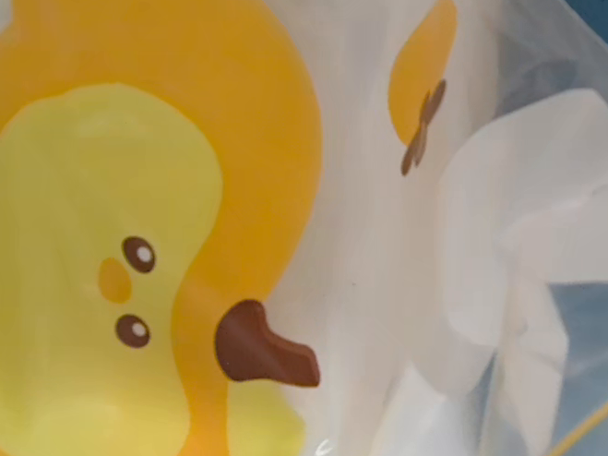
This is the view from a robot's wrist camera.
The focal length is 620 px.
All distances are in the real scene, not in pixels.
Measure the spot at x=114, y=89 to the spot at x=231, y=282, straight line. Around 0.046m.
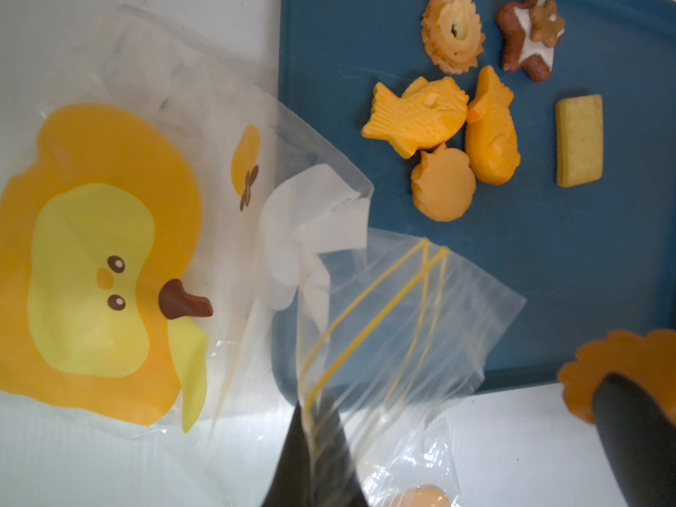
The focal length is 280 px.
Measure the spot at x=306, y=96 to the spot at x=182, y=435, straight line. Around 0.188m.
